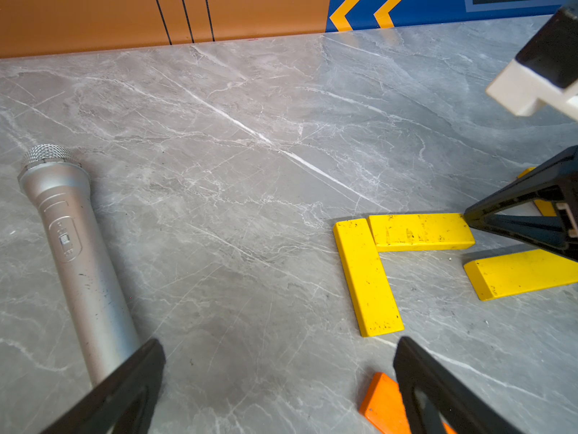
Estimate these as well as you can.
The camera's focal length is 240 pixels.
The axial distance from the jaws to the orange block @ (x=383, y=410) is 1.0 inches.
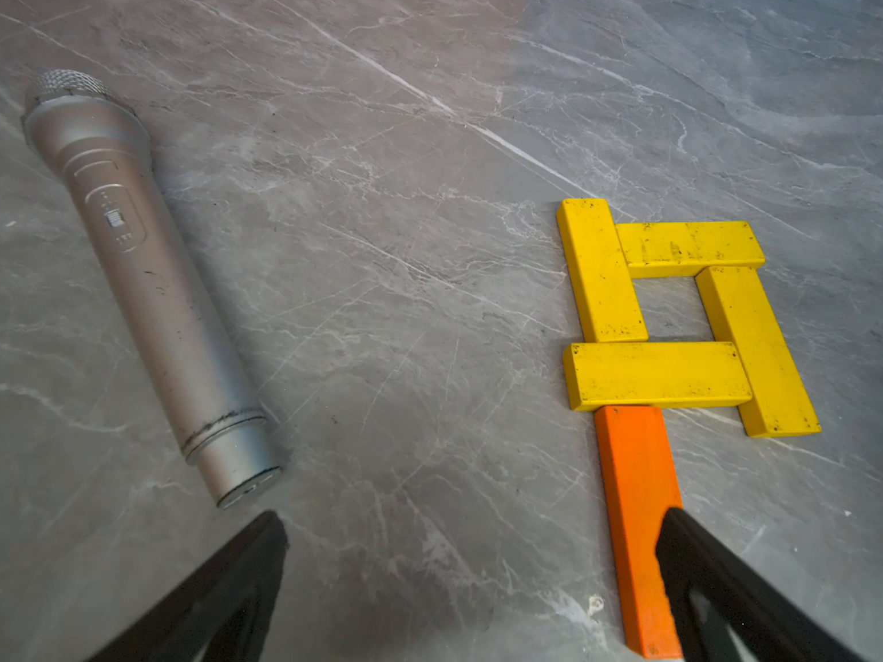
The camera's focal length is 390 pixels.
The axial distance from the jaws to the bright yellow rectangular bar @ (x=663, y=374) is 3.8 inches.
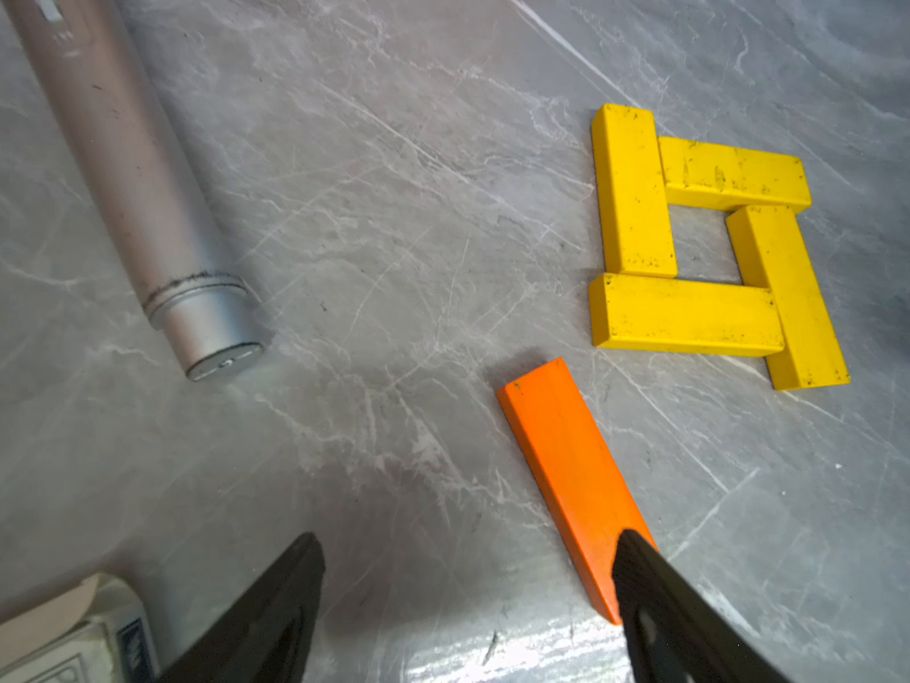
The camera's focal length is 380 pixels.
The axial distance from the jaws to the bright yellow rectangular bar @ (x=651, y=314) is 3.7 inches.
